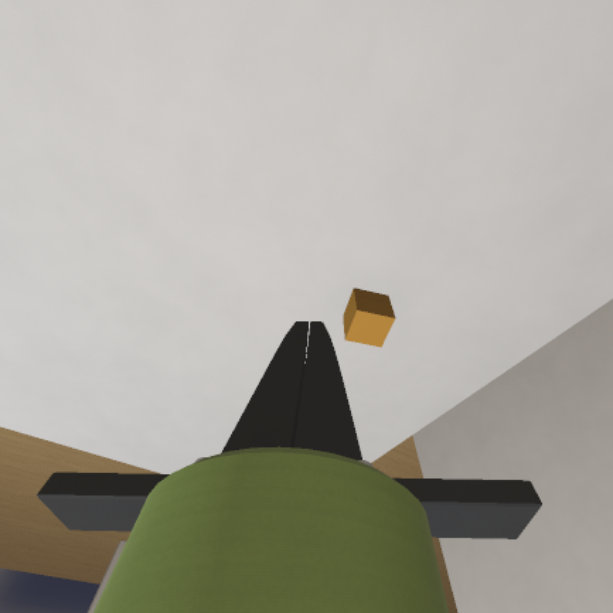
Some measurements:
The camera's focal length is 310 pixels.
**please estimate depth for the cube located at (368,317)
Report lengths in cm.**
22.7 cm

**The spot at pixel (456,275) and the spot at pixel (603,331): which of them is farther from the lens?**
the spot at pixel (603,331)

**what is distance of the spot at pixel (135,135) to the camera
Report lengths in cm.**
19.1 cm

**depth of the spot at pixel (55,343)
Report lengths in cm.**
30.3 cm

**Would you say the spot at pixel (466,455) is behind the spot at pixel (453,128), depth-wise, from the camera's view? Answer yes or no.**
yes

